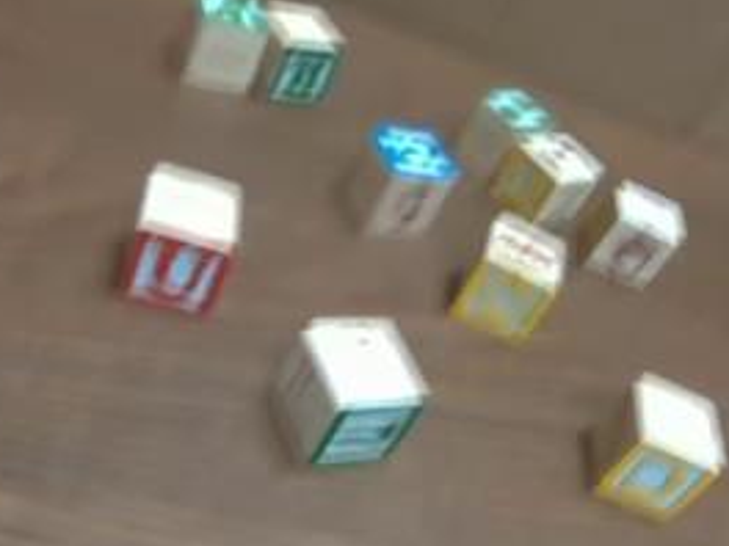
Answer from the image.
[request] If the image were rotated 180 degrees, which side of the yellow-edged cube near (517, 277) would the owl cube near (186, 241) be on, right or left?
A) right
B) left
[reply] A
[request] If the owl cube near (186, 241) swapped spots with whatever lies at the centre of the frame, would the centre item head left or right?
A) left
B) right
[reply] A
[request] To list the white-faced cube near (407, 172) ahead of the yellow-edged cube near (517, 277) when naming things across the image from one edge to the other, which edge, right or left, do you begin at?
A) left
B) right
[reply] A
